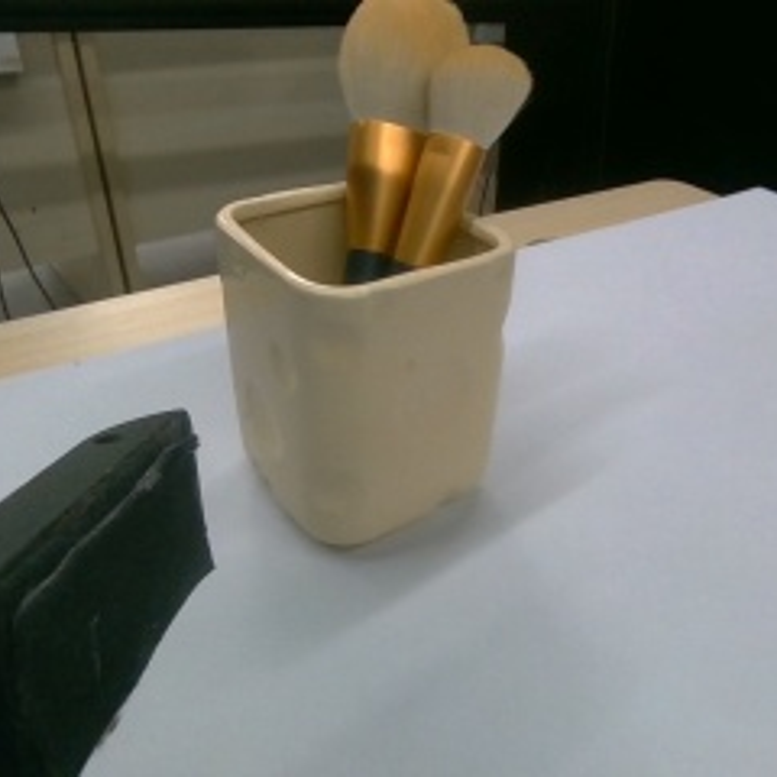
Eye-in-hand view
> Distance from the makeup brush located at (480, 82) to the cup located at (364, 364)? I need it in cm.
about 10.3 cm
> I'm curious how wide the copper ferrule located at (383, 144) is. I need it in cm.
about 2.2 cm
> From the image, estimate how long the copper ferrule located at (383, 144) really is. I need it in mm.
about 44 mm
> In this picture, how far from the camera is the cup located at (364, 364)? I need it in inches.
about 8.2 in
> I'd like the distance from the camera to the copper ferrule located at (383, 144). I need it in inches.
about 9.8 in
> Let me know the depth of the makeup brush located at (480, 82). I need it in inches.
about 9.2 in
